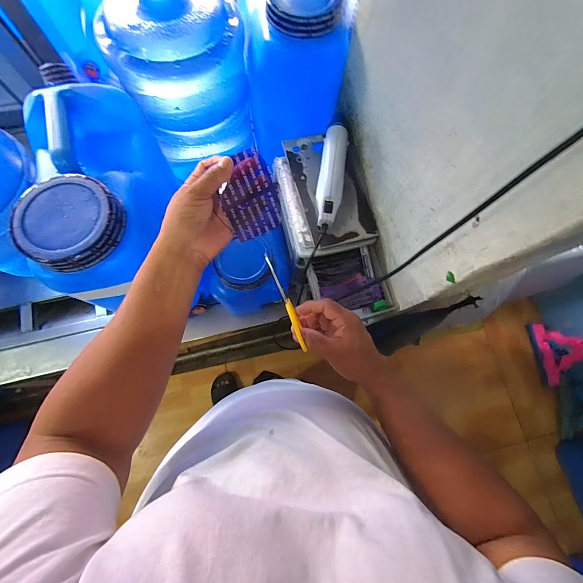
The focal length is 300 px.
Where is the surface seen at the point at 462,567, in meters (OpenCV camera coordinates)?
(0.113, 0.182, 0.198)

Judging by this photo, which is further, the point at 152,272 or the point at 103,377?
the point at 152,272

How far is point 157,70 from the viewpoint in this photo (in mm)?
500

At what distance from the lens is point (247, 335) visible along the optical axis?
1445 millimetres

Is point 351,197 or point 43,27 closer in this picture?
point 351,197

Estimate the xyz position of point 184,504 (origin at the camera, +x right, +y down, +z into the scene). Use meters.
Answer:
(-0.074, 0.148, 0.209)

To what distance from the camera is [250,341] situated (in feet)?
4.72

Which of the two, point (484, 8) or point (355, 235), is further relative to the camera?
point (355, 235)

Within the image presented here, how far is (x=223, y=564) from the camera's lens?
17.5cm

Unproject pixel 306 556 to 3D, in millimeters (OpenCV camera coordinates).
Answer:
(10, 177, 200)

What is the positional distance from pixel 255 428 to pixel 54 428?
0.593ft

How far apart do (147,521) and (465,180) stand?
1.338ft

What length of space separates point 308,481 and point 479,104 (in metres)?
0.39

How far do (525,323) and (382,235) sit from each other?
146.6cm

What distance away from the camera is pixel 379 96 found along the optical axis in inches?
17.54

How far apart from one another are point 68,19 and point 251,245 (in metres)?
0.85

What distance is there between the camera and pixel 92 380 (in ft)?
0.91

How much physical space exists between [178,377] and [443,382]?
1258 millimetres

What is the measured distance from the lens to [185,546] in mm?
179

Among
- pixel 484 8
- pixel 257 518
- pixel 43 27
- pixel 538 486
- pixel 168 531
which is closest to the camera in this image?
pixel 168 531

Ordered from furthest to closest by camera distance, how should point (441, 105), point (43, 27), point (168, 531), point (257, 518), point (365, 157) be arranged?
point (43, 27), point (365, 157), point (441, 105), point (257, 518), point (168, 531)

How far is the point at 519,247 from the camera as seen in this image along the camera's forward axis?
277mm

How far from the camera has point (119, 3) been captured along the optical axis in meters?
0.49
